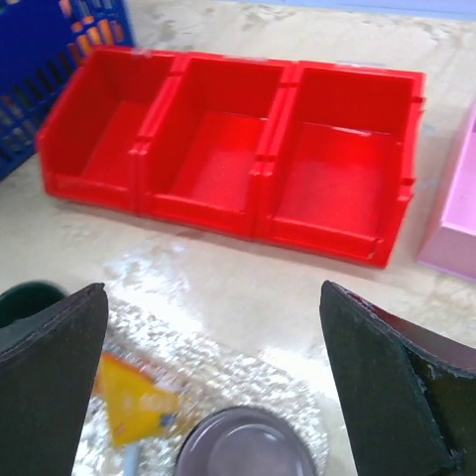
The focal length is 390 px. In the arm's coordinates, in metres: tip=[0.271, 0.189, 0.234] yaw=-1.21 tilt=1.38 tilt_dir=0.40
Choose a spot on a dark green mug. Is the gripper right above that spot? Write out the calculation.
Dark green mug: pixel (28, 297)
Going straight down, the gripper lands at: (260, 382)
Gap right in the picture ≈ -0.186 m
Gap up in the picture ≈ 0.059 m
Picture right, in the arm's axes = (cos(yaw), sin(yaw)) = (cos(-1.21), sin(-1.21)) = (0.353, -0.936)
Picture up, in the arm's axes = (-sin(yaw), cos(yaw)) = (0.936, 0.353)
Move = gap right * picture right + gap up * picture up = -0.186 * (0.353, -0.936) + 0.059 * (0.936, 0.353) = (-0.010, 0.195) m
Target = tip + move = (0.271, 0.189) + (-0.010, 0.195) = (0.261, 0.384) m
Length of the move = sqrt((-0.010)^2 + 0.195^2) = 0.195 m
Lined up (within 0.02 m)? 0.195 >= 0.02, so no
